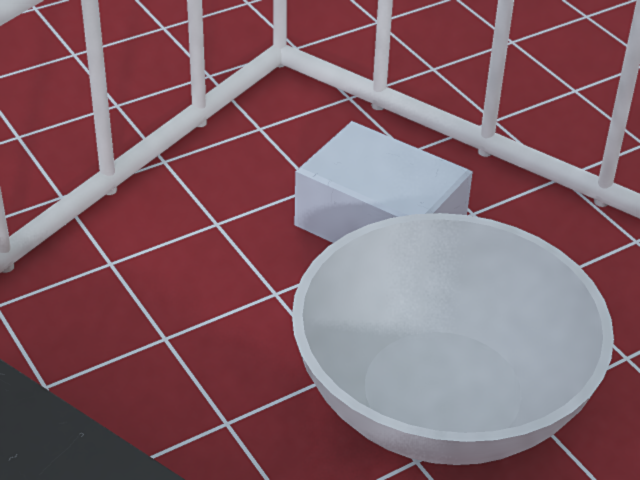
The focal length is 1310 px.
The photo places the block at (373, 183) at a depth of 433 millimeters.
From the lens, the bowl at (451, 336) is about 413 millimeters away.
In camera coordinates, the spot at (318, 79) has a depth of 518 millimeters.
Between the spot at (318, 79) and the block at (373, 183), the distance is 97 millimeters.
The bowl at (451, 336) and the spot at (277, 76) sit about 158 millimeters from each other.
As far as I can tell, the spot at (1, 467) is 319 millimeters from the camera.
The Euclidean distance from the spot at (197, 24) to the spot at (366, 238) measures 115 millimeters.
